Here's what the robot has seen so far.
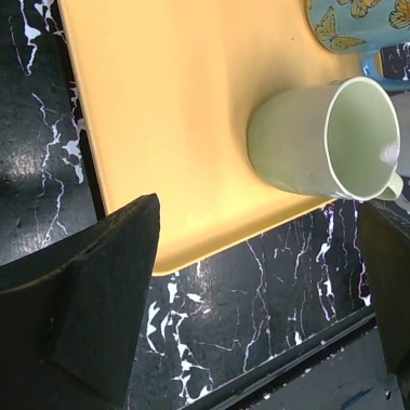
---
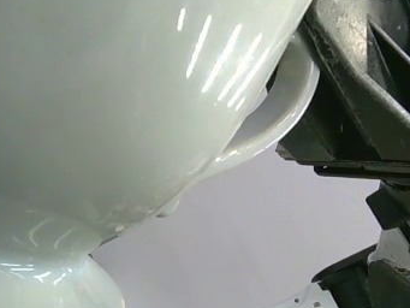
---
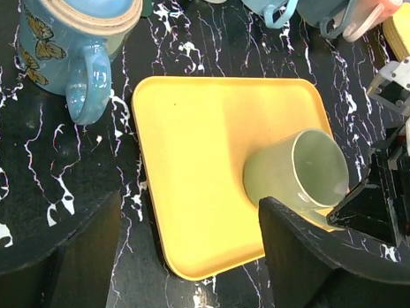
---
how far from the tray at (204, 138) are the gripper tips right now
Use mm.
260mm
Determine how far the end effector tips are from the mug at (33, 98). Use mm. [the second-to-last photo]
97mm
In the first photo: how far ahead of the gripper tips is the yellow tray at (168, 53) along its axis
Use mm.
163mm
